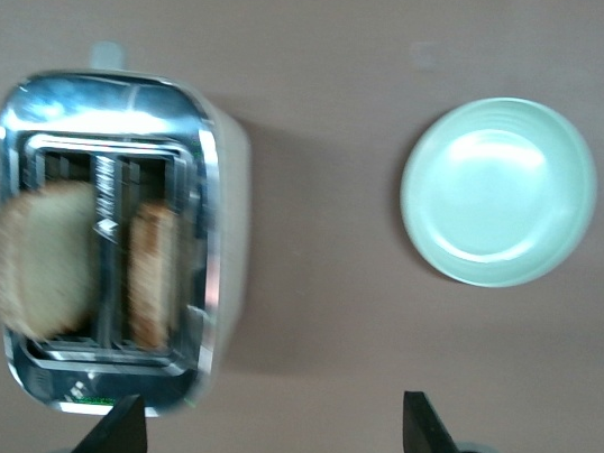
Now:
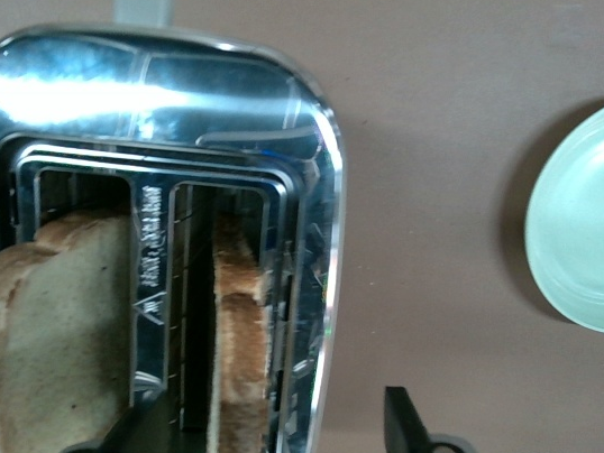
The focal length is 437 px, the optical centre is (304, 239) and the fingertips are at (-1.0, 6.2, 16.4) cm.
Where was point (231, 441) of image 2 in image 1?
[143, 289]
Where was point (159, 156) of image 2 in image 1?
[110, 140]
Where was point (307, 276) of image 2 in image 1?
[200, 212]
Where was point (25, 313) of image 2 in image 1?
[32, 222]
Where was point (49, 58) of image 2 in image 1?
[47, 88]
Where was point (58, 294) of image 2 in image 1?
[51, 218]
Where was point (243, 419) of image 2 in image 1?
[145, 276]
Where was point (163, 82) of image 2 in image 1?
[111, 99]
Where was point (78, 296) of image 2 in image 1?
[61, 223]
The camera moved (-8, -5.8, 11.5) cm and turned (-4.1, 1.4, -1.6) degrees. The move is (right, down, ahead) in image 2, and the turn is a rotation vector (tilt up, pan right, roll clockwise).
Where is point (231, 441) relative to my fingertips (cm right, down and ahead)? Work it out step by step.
In image 1: (143, 289)
Lens distortion: small
With the camera's turn undone = (143, 289) rotated by (4.1, -1.4, 1.6) degrees = (131, 253)
Shift in y = 253 - 441 = -188 px
Pixels from centre = 253 - 239 = 14 px
Depth = (focal length * move down - pixels from centre * move ahead) / shift = (437 * (-5.8) - 14 * 11.5) / (-188) = (-2534.6 - 161) / (-188) = -2695.6 / (-188) = 14.3 cm
Right of the camera = (x - centre x) * depth / focal length = (231 - 304) * 14.3 / 437 = -2.4 cm
Down from the camera = (y - centre y) * depth / focal length = (441 - 239) * 14.3 / 437 = 6.6 cm
From the fingertips = (right, down, depth) - fingertips = (-2.4, 6.6, 14.3) - (-1.0, 6.2, 16.4) = (-1.4, 0.4, -2.1) cm
Between the fingers? yes
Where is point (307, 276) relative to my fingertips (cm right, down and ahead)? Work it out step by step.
In image 1: (200, 212)
Lens distortion: small
With the camera's turn undone = (200, 212) rotated by (4.1, -1.4, 1.6) degrees = (189, 177)
Shift in x = 189 - 307 = -118 px
Pixels from centre = 189 - 304 = -115 px
Depth = (focal length * move right - pixels from centre * move ahead) / shift = (437 * (-8) - (-115) * 11.5) / (-118) = (-3496 - (-1322.5)) / (-118) = -2173.5 / (-118) = 18.4 cm
Right of the camera = (x - centre x) * depth / focal length = (307 - 304) * 18.4 / 437 = 0.1 cm
Down from the camera = (y - centre y) * depth / focal length = (276 - 239) * 18.4 / 437 = 1.6 cm
From the fingertips = (right, down, depth) - fingertips = (0.1, 1.6, 18.4) - (-1.0, 6.2, 16.4) = (1.1, -4.6, 2.0) cm
Between the fingers? no
